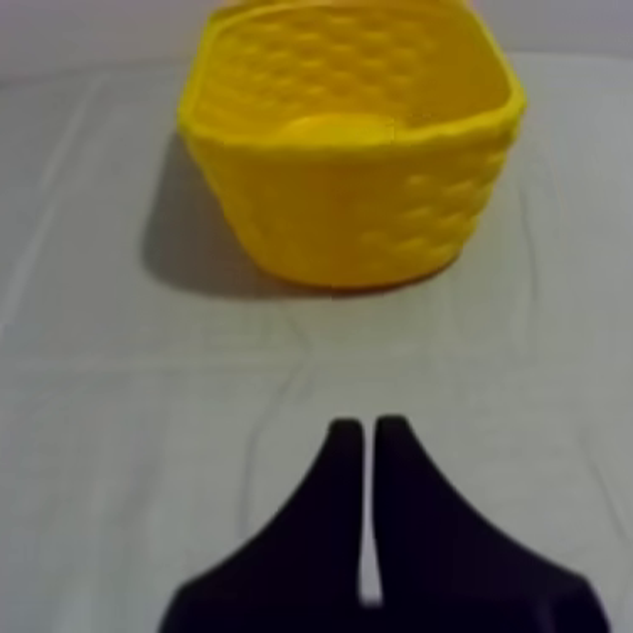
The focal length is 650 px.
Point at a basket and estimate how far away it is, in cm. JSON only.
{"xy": [349, 170], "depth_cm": 31.8}
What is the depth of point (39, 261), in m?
0.43
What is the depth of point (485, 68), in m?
0.39
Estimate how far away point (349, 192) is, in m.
0.33
